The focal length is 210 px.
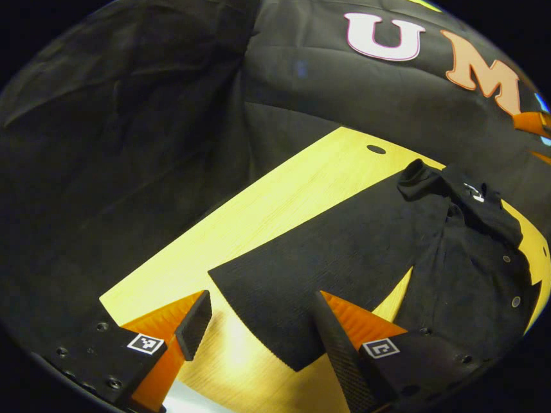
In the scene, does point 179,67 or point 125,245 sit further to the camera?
point 125,245

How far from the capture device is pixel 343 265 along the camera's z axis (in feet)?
0.585

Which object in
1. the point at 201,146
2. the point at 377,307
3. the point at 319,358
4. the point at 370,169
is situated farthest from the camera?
the point at 201,146

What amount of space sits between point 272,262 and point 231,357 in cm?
10.4

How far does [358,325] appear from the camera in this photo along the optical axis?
0.286 ft

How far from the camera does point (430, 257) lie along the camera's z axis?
0.580 feet

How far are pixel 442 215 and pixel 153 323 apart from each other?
1.194ft

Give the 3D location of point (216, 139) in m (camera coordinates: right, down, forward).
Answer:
(-0.227, -0.299, 0.728)

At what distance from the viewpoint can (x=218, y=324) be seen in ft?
0.427

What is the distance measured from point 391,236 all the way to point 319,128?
0.626 meters

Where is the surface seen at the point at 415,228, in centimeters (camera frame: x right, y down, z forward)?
(18.3, 3.2, 21.9)

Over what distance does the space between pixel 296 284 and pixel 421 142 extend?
67.1 cm

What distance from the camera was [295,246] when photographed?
19.7 cm

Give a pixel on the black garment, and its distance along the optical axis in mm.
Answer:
(370, 254), 189 mm

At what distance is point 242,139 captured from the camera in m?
0.889

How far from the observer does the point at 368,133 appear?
0.619 meters

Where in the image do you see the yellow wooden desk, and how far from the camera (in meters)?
[267, 215], 0.233 meters

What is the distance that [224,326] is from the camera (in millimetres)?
129

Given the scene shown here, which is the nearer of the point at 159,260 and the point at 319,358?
the point at 319,358
